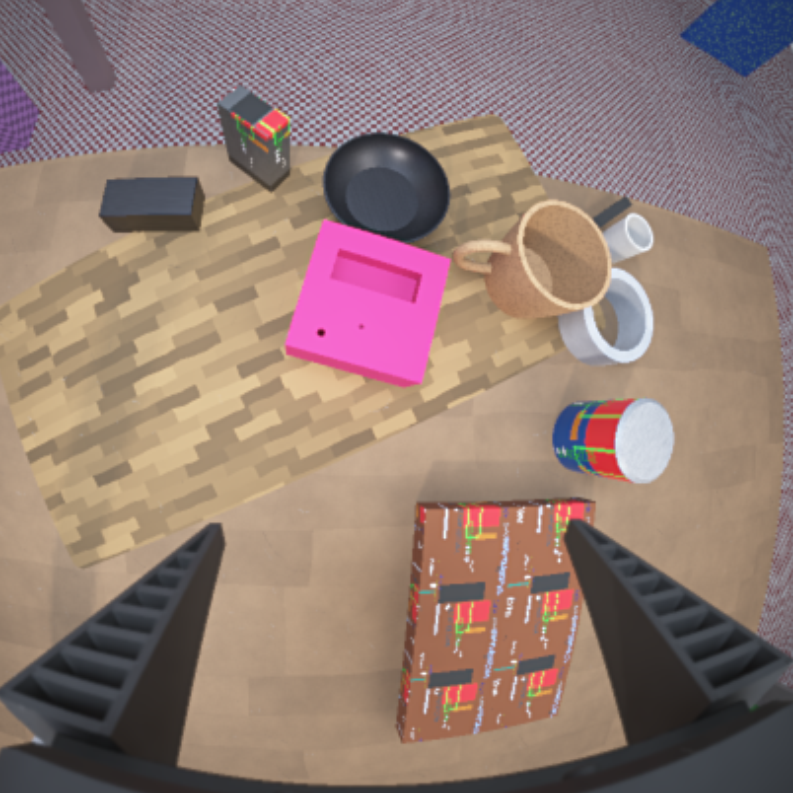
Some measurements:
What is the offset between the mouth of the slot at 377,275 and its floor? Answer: roughly 1.8 centimetres
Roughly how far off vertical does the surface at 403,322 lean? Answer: roughly 90 deg
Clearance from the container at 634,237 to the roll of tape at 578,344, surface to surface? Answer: roughly 3.0 centimetres
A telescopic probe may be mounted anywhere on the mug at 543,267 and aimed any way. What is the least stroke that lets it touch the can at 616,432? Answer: roughly 8.8 centimetres
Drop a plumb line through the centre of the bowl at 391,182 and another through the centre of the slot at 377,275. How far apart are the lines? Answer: roughly 9.9 centimetres
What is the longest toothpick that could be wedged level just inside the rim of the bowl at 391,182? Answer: roughly 11.6 centimetres
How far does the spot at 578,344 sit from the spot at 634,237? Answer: roughly 15.7 centimetres
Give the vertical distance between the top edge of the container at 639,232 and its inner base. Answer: roughly 5.2 centimetres
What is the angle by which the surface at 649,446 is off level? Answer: roughly 0 deg
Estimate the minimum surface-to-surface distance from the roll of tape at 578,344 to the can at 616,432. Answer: roughly 4.0 centimetres
